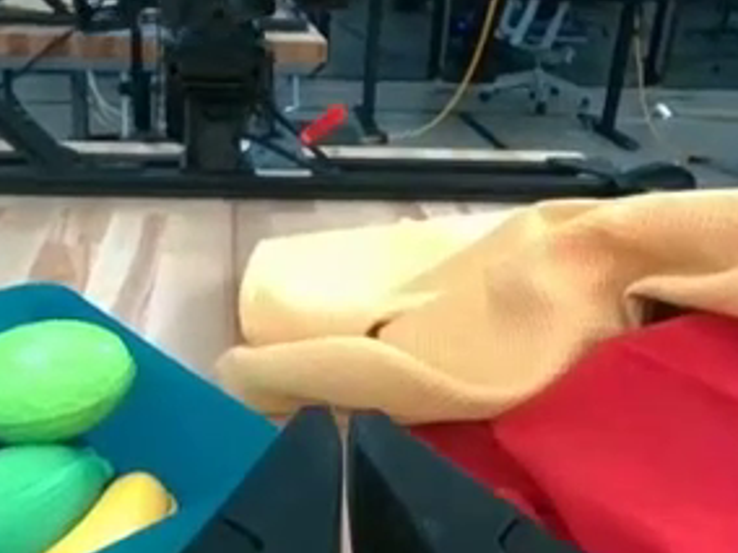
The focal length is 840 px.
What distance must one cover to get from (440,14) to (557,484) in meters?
4.804

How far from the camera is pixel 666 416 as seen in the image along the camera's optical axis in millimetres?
304

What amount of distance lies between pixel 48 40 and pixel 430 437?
5.158ft

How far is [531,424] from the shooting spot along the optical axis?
0.334 m

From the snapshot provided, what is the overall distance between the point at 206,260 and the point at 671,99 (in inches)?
200.63

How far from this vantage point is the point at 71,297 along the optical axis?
15.03 inches

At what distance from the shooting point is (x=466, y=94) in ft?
16.333

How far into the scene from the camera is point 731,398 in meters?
0.297

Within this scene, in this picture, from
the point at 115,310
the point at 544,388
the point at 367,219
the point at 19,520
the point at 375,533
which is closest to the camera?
the point at 375,533

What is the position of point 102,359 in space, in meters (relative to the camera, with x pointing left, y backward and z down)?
(0.107, -0.330, 0.033)

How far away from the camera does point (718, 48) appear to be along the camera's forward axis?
508.8 centimetres

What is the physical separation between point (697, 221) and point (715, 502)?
116mm

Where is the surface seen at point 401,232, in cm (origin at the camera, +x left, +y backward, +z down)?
(-2.0, -58.8, -3.0)

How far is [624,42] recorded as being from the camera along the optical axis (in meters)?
4.672

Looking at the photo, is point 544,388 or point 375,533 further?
point 544,388

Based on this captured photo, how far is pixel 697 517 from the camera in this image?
0.257m

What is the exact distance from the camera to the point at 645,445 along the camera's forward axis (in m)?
0.297

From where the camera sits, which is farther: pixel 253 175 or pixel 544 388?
pixel 253 175

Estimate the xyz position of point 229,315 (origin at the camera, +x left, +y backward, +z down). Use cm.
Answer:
(8.7, -52.1, 2.4)

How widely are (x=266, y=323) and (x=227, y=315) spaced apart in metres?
0.083

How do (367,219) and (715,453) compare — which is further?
(367,219)

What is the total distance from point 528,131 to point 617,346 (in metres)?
4.236

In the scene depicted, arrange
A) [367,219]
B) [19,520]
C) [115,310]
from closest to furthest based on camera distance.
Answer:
[19,520]
[115,310]
[367,219]
